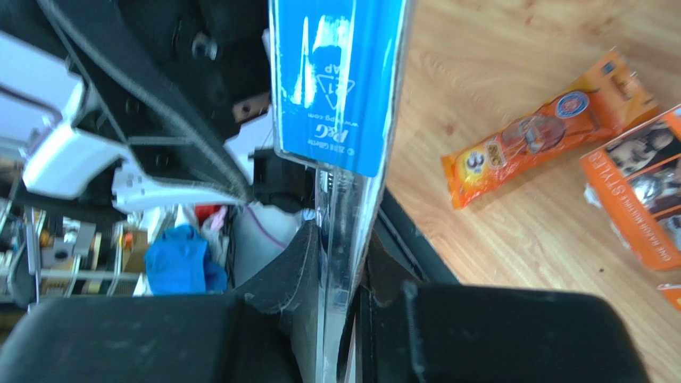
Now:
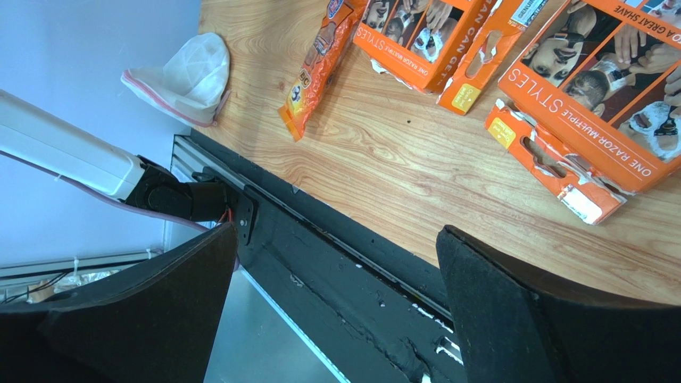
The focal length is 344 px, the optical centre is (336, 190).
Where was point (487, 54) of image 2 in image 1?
out of view
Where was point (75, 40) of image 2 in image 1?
out of view
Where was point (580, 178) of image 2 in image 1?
out of view
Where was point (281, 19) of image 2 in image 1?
[479, 59]
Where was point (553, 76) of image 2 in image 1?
out of view
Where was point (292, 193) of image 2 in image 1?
[414, 234]
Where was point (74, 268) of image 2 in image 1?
hidden
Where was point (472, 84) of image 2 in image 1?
out of view
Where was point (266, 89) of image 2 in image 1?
[427, 121]
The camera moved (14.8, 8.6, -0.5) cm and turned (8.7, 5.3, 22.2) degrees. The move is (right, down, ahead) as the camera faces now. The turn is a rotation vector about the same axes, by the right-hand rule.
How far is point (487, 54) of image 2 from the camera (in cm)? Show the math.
Same point in image 1: out of view, so can't triangulate
Depth: about 22.4 cm
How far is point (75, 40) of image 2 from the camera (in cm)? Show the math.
Same point in image 1: out of view, so can't triangulate
Depth: about 61.2 cm
